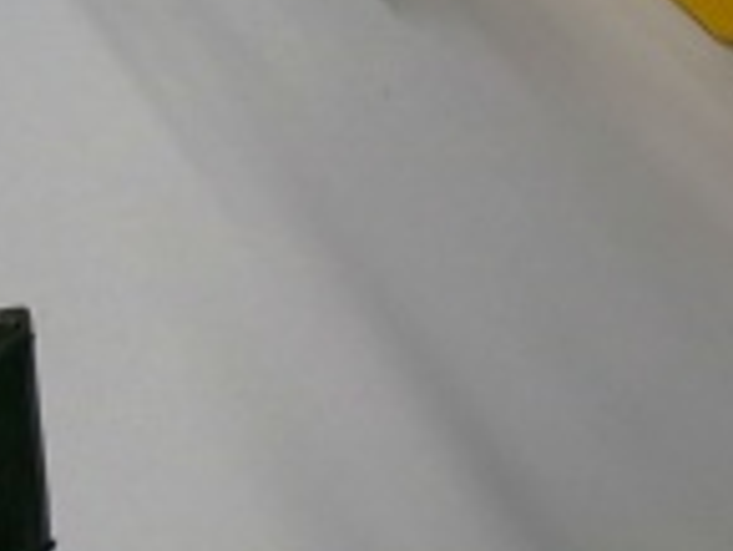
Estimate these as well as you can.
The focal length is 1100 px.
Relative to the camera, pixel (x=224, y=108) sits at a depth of 11 in.
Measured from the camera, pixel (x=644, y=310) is 9 in away.
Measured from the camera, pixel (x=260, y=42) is 11 in away.
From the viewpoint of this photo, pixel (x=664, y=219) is 10 in away.
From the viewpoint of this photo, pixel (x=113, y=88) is 11 in away.
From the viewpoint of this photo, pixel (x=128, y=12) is 11 in away.
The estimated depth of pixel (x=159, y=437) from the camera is 9 in.
